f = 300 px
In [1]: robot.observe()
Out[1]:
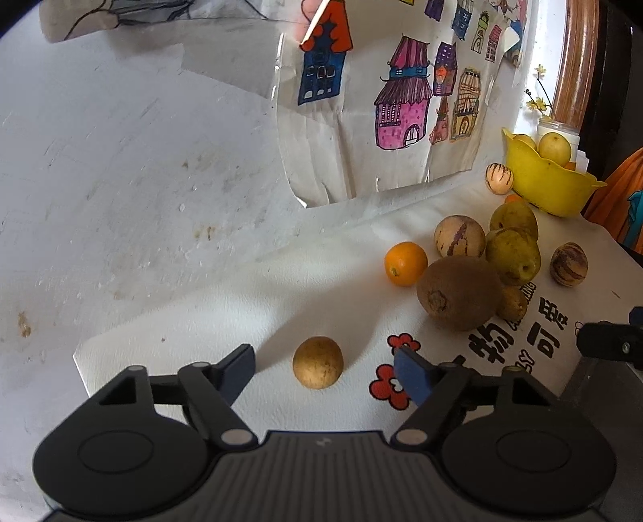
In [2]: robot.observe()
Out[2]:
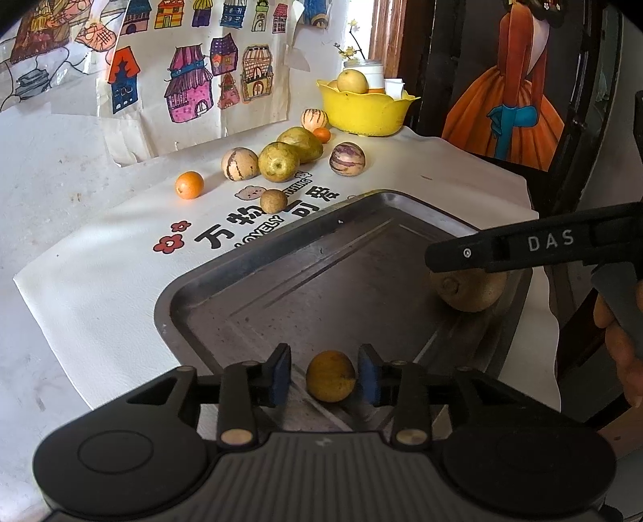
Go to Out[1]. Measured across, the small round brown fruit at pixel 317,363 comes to 1 in.
